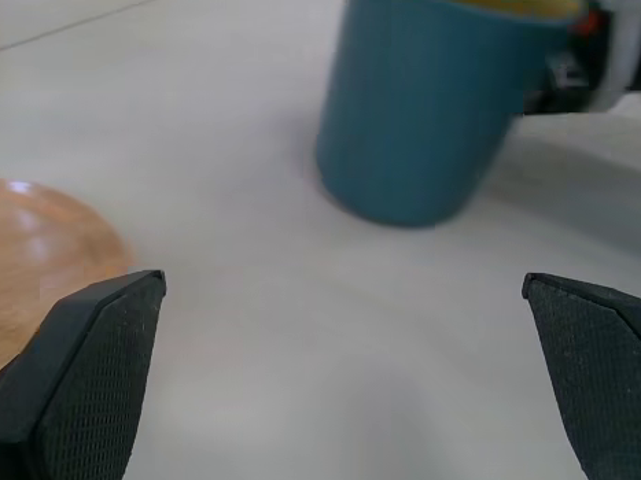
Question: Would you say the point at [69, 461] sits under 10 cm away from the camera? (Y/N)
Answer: Y.

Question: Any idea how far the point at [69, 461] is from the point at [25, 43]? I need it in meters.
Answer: That's roughly 0.347 m.

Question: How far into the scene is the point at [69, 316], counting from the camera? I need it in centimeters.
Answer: The camera is 7.3 cm from the point at [69, 316].

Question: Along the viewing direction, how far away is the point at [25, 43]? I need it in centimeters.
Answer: 33.3 cm or so.

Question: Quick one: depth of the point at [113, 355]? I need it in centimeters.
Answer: 7.7 cm from the camera.

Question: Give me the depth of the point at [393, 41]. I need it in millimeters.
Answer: Roughly 186 mm from the viewpoint.

